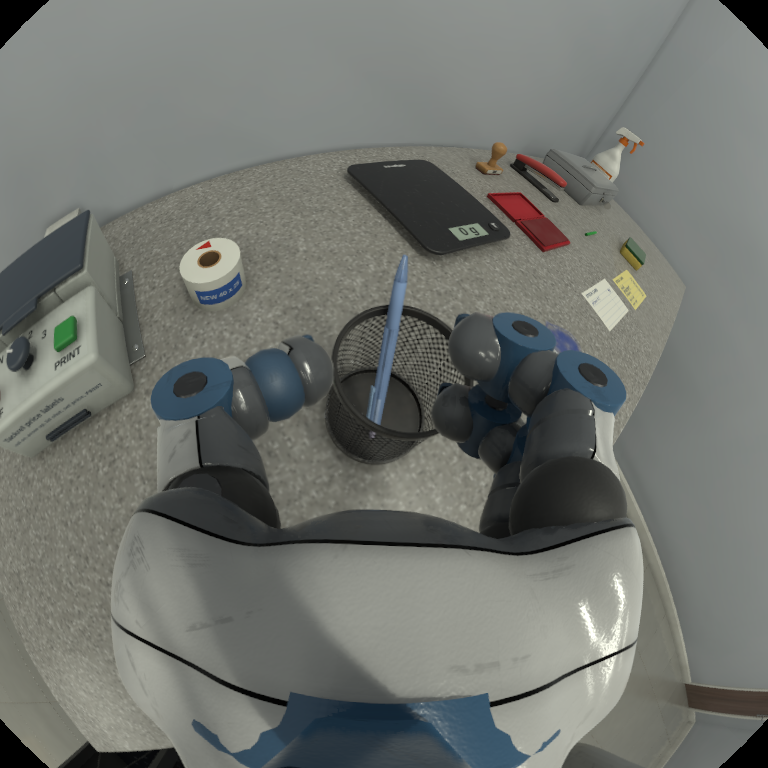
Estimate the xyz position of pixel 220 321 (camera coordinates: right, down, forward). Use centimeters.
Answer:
(-15.4, -5.9, 25.7)

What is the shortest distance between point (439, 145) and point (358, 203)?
1.151 ft

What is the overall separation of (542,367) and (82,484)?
1.099 feet

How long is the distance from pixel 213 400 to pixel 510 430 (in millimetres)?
90

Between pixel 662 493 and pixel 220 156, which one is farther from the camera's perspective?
pixel 662 493

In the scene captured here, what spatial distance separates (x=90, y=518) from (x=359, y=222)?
0.431 meters

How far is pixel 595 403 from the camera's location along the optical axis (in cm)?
6.1

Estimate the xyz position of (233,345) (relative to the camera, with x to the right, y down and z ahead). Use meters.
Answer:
(-0.135, -0.034, 0.251)

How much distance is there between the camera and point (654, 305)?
49.4cm

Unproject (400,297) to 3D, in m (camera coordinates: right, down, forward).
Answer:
(0.009, -0.048, 0.167)

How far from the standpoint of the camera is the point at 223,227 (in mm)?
304

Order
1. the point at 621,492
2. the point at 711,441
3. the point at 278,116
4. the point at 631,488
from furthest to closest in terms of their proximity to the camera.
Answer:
the point at 631,488
the point at 711,441
the point at 278,116
the point at 621,492

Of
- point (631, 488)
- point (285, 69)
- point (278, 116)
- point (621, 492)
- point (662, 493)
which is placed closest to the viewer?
point (621, 492)

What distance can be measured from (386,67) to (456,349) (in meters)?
0.535

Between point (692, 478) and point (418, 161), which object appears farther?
point (692, 478)

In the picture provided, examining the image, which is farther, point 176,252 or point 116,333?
point 176,252

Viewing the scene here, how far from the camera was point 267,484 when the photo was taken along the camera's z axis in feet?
0.228

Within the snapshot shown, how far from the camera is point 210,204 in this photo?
1.038ft

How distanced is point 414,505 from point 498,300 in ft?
0.837

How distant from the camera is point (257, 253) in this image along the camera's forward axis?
29.7 cm

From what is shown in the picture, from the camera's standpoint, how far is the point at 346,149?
1.422 ft

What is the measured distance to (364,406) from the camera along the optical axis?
0.830 feet

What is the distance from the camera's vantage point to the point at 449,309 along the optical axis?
1.049 ft
